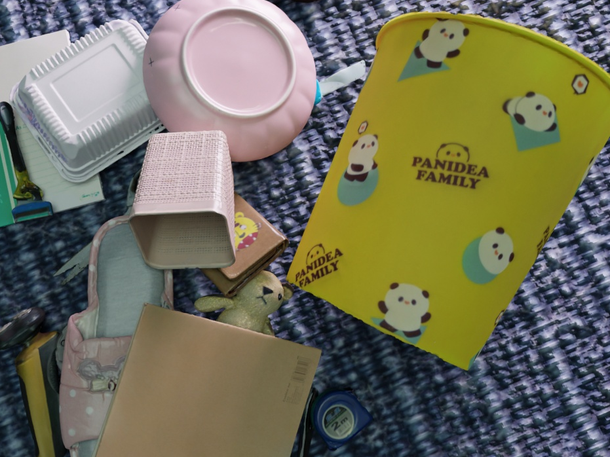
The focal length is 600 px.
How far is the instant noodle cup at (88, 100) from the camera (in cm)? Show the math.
Endpoints: (21, 118), (147, 36)
Physical span ≈ 16.4 cm
Apparent span = sqrt((147 - 21)^2 + (118 - 36)^2) = 150 px
Depth = focal length * physical span / apparent span = 600 * 16.4 / 150 = 65.6 cm
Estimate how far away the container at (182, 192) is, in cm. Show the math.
Endpoints: (182, 131), (182, 268)
Physical span ≈ 13.4 cm
Apparent span = 268 - 131 = 137 px
Depth = focal length * physical span / apparent span = 600 * 13.4 / 137 = 58.7 cm
